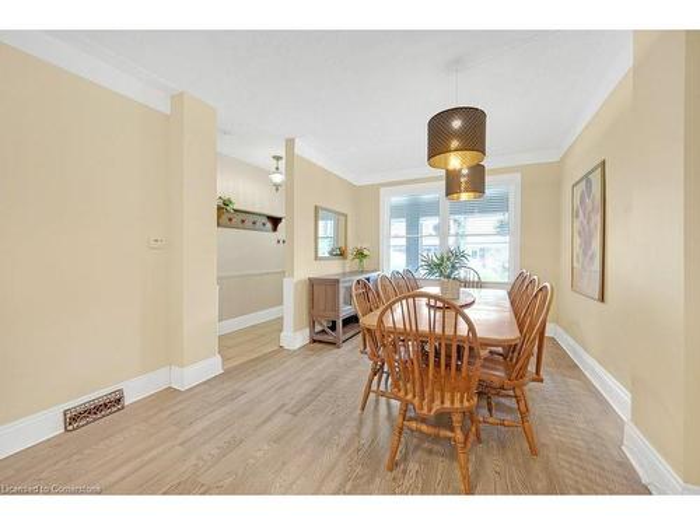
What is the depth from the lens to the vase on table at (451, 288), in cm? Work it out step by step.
Opposite edges: (452, 278), (452, 300)
Actual size across the line of sight ≈ 18.4 cm
Size in pixels = 300 − 278 = 22 px
Focal length ≈ 280 px
Distance from the camera = focal length × actual size / size in pixels = 280 × 18.4 / 22 = 234.2 cm
